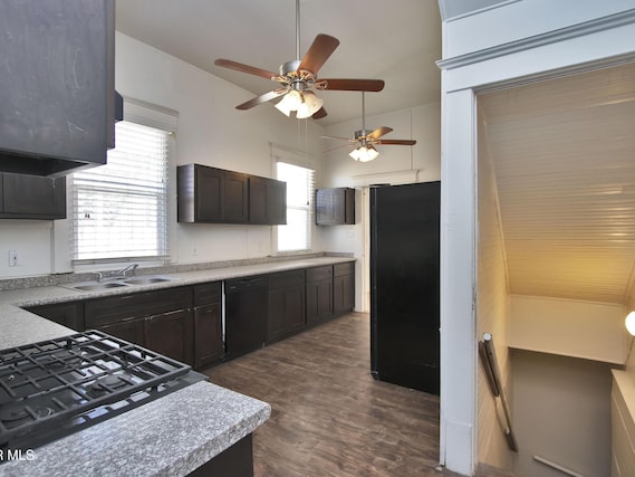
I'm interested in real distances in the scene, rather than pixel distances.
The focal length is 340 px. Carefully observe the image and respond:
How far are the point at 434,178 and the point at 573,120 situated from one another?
10.8ft

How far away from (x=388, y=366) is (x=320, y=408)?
84 centimetres

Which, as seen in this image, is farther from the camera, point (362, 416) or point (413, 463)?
point (362, 416)

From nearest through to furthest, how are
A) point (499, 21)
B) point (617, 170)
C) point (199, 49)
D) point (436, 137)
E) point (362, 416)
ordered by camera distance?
point (499, 21), point (617, 170), point (362, 416), point (199, 49), point (436, 137)

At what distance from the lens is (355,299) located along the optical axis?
19.9 ft

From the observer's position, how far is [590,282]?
3.11m

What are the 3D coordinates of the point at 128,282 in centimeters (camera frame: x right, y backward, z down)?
(-178, -318, 41)

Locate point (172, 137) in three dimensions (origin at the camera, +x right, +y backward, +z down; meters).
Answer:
(-1.64, -3.81, -1.13)

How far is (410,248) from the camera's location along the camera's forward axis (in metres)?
3.09

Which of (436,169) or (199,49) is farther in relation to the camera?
(436,169)

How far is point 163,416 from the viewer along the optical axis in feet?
2.53

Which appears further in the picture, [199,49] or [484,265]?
[199,49]

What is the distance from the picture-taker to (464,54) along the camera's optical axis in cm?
190

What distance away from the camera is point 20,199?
2.49m

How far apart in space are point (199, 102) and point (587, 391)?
208 inches

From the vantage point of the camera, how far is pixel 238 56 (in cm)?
380

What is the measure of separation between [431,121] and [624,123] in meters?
3.53

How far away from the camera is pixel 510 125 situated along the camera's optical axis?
7.29 feet

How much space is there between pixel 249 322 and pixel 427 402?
6.61 feet

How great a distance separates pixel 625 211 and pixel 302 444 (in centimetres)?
277

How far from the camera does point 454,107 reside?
196 cm

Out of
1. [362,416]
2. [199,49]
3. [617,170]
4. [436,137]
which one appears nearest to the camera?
[617,170]

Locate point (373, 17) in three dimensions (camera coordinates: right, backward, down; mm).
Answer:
(519, -3173, -2062)
